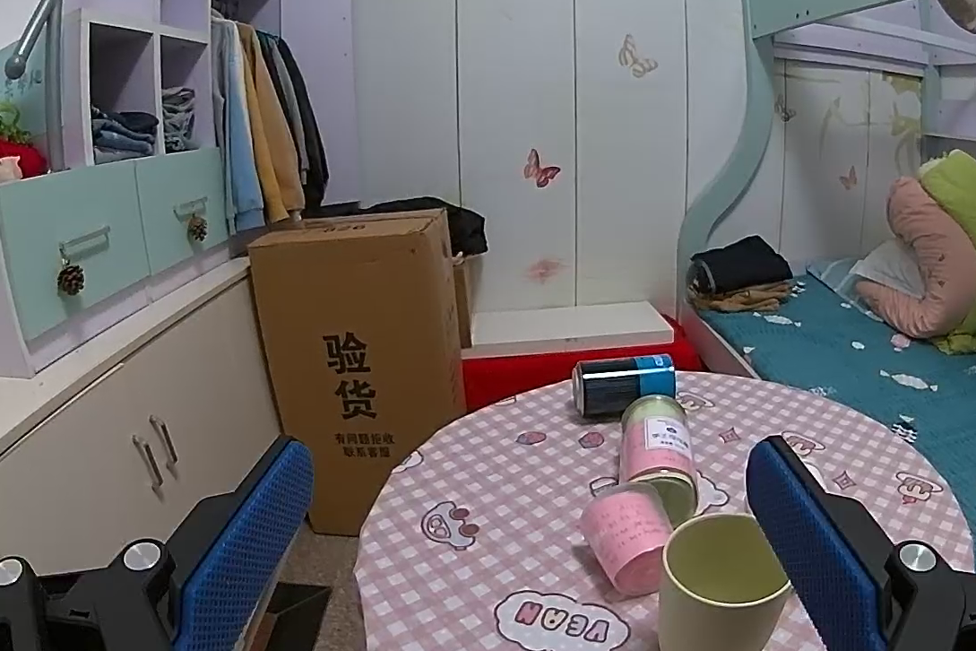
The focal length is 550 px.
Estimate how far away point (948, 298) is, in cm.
124.8
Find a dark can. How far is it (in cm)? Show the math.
Position in the image: (606, 386)
Edges: (574, 392), (675, 382)
Size in pixels = √((675 - 574)² + (392 - 382)²) = 101 px
Actual size ≈ 11.5 cm
Depth = focal length · actual size / size in pixels = 550 · 11.5 / 101 = 62.6 cm
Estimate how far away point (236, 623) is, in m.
0.070
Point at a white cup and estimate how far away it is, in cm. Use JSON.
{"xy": [725, 587], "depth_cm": 30.0}
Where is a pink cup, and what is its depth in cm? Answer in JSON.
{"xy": [626, 527], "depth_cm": 36.7}
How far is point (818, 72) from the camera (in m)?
1.770
